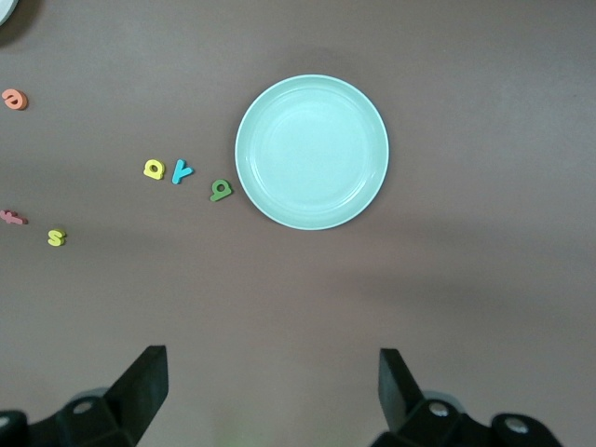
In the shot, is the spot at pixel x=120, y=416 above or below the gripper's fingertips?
The spot at pixel x=120, y=416 appears below the gripper's fingertips in the shot.

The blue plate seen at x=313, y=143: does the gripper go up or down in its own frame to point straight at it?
Shift up.

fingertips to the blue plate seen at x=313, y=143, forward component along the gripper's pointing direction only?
The blue plate seen at x=313, y=143 is 0.334m ahead.

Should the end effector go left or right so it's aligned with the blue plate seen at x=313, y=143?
I'm going with right.

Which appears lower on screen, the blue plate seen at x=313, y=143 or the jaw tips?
In the photo, the jaw tips appear lower than the blue plate seen at x=313, y=143.

